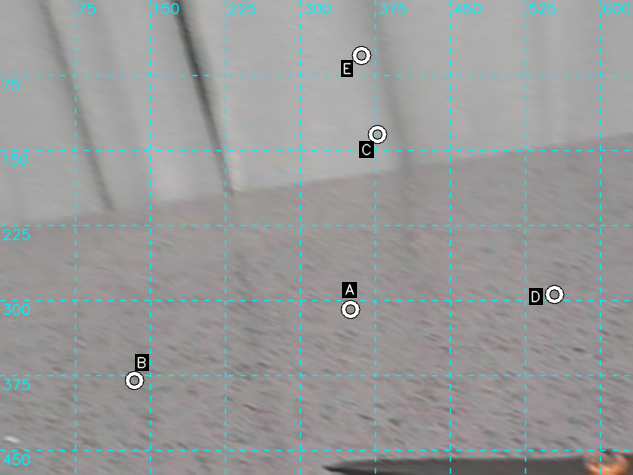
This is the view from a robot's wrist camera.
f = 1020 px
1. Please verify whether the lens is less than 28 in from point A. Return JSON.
{"answer": true}
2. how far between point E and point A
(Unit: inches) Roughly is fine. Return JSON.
{"answer_in": 8}
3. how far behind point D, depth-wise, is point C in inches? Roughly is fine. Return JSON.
{"answer_in": 8}
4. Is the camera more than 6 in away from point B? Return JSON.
{"answer": true}
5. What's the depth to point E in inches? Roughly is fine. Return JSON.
{"answer_in": 23}
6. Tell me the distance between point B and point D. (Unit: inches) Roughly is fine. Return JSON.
{"answer_in": 6}
